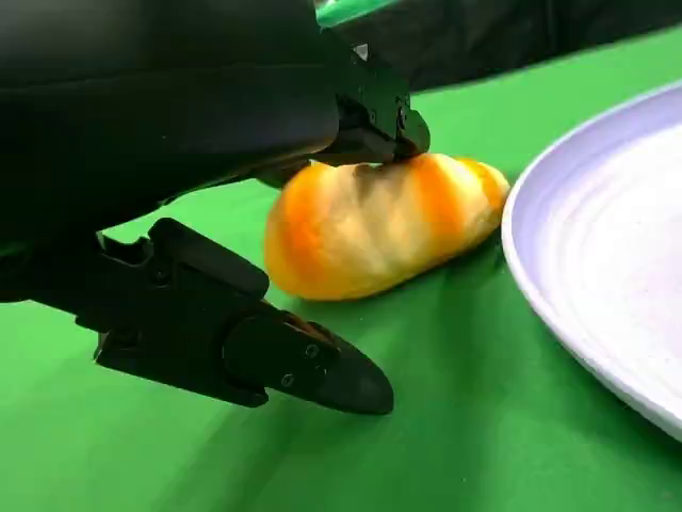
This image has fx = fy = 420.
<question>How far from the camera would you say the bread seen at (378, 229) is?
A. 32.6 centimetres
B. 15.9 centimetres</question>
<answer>B</answer>
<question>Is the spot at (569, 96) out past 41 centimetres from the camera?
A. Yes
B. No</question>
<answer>B</answer>
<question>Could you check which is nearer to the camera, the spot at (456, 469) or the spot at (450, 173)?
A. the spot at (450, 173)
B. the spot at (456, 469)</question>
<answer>B</answer>
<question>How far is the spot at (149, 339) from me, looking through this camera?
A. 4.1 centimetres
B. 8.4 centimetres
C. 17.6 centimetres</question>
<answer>B</answer>
